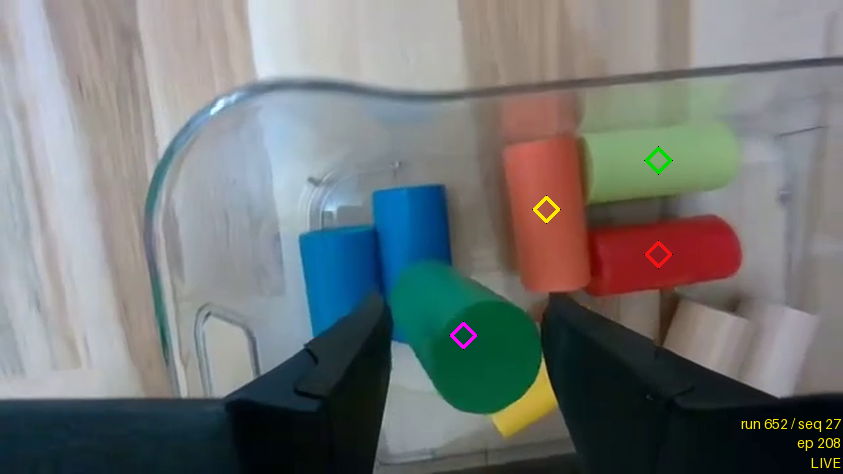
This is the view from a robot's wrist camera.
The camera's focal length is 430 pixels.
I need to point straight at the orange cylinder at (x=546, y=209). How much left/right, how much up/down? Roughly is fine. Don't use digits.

right by thirty-eight millimetres / up by nine millimetres

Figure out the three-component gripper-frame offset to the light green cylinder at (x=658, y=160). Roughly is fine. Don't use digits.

right by eighty-five millimetres / up by twenty-seven millimetres / forward by seventy-seven millimetres

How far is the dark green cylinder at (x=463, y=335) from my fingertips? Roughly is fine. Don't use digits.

seven millimetres

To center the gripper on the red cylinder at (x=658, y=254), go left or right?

right

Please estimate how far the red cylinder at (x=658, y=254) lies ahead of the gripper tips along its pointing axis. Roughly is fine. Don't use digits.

sixty-six millimetres

